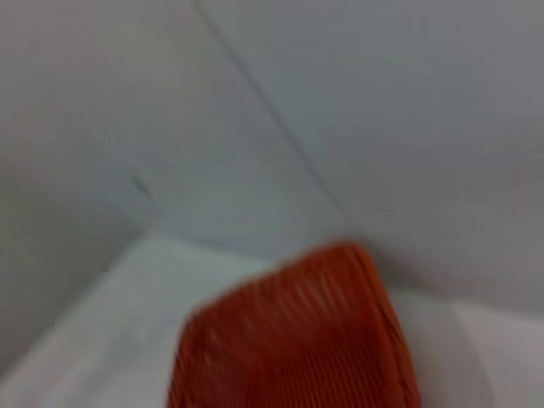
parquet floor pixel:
parquet floor not visible
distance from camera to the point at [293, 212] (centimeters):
50.3
